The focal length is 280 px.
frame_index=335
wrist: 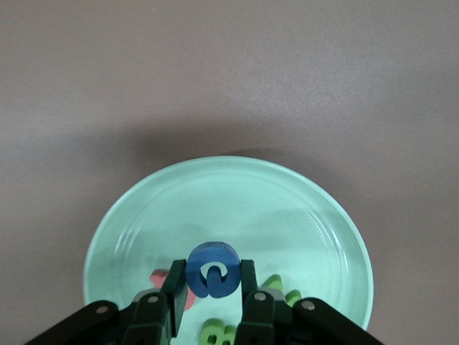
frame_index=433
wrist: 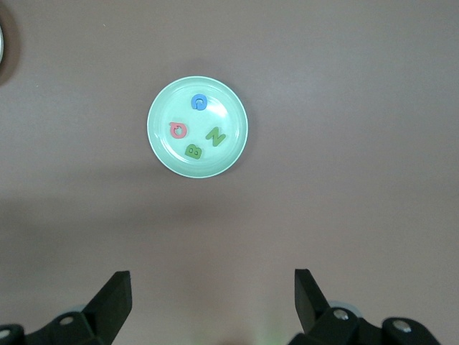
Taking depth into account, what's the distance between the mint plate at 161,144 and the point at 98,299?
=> 46.6 cm
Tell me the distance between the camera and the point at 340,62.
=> 54.5 cm
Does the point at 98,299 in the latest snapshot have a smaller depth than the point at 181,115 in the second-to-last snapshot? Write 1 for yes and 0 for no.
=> 1
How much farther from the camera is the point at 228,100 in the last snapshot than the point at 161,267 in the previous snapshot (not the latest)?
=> 34.1 cm
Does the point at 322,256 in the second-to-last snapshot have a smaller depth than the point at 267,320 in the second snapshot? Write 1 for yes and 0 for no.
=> 1
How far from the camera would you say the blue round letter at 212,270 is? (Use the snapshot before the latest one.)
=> 14.8 cm
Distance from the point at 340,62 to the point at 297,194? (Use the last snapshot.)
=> 27.7 cm
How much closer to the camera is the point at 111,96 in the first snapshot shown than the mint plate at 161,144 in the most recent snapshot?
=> 36.9 cm
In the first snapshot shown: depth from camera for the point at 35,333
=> 23.2 cm
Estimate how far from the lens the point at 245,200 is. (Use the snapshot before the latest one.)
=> 19.7 cm
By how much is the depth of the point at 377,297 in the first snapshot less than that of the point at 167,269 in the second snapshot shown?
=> 41.1 cm
